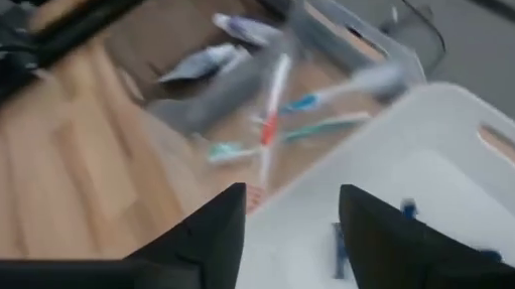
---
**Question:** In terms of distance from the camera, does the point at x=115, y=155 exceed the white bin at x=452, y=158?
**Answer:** Yep.

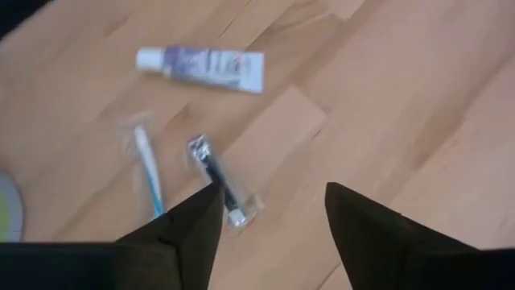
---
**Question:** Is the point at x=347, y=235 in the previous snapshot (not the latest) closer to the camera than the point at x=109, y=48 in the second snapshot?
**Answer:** Yep.

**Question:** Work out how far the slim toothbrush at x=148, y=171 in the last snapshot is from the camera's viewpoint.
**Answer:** 8.3 inches.

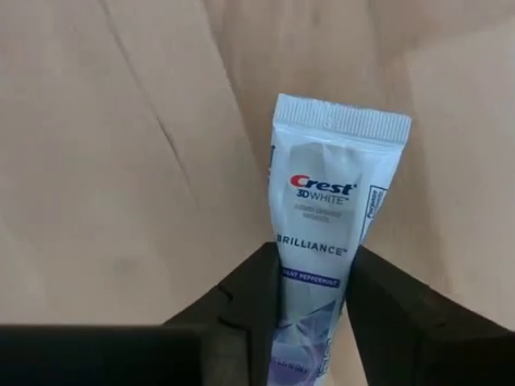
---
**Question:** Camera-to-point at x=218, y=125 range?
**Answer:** 4.5 inches.

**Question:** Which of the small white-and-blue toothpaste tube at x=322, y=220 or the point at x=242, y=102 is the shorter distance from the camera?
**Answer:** The small white-and-blue toothpaste tube at x=322, y=220.

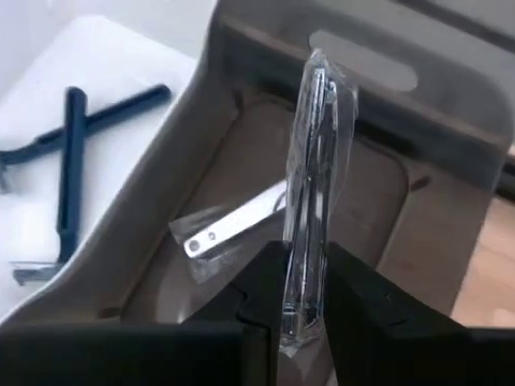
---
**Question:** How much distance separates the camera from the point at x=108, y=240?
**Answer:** 6.4 inches.

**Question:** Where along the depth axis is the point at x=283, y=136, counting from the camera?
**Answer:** 8.7 inches.

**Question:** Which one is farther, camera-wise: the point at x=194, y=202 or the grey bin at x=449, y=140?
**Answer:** The point at x=194, y=202.

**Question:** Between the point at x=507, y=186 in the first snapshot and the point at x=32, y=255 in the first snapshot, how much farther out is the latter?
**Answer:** 5.1 inches.

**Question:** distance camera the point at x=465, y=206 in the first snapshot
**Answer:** 9.6 inches.

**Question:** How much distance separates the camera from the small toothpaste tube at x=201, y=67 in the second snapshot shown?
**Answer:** 8.4 inches.

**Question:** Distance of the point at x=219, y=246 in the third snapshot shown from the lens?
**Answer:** 5.0 inches.

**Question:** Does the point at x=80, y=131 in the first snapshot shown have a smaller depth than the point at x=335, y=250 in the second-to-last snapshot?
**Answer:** Nope.

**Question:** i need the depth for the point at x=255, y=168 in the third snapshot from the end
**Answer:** 8.6 inches.

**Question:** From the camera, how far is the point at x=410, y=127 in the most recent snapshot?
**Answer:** 7.5 inches.

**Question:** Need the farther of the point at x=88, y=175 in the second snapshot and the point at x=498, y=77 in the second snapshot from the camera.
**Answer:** The point at x=498, y=77 in the second snapshot.

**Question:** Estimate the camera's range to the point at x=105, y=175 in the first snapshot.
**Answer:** 14.6 inches.

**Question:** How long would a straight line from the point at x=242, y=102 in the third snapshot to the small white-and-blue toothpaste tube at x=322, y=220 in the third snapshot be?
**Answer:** 1.9 inches.

